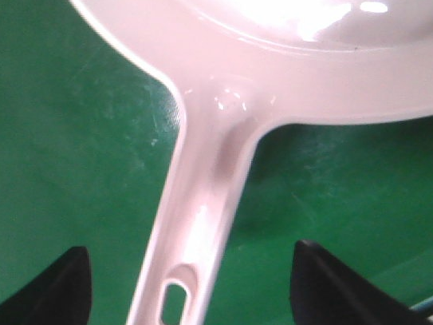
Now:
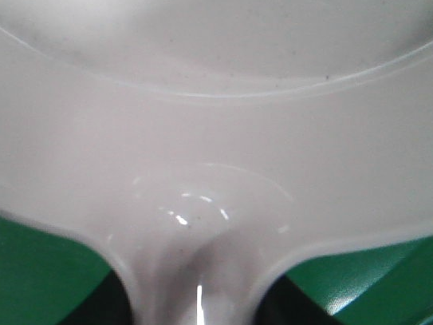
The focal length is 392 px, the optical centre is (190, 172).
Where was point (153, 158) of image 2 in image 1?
out of view
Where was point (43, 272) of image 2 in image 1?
[101, 132]
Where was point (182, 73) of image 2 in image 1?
out of view
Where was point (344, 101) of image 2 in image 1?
out of view
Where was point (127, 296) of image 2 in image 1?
on the gripper
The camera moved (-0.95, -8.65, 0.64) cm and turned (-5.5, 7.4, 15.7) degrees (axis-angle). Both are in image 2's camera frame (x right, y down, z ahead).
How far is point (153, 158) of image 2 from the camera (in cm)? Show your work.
Same point in image 1: out of view, so can't triangulate
Depth ≈ 11.4 cm
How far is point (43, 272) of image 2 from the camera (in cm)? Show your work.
Same point in image 1: (101, 132)
Lens distortion: small
With the camera's turn undone = (101, 132) rotated by (5.5, -7.4, -15.7) degrees = (32, 126)
Disparity in y = 126 - 272 = -146 px
Pixels from centre = 126 - 172 = -46 px
Depth = (focal length * move down - pixels from centre * move ahead) / disparity = (392 * (-8.65) - (-46) * 0.64) / (-146) = (-3390.8 - (-29.44)) / (-146) = -3361.36 / (-146) = 23.0 cm
